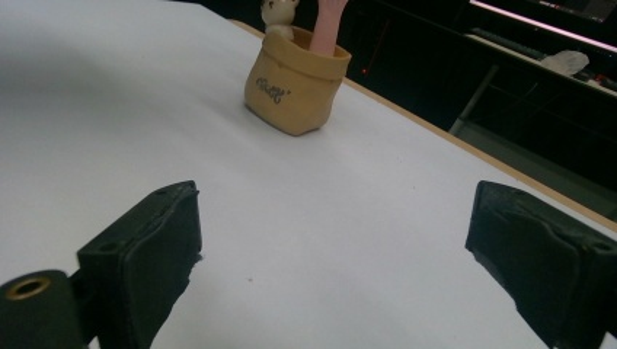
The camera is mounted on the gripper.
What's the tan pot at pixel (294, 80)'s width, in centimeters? 7.6
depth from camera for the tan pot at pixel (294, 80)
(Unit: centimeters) 26.2
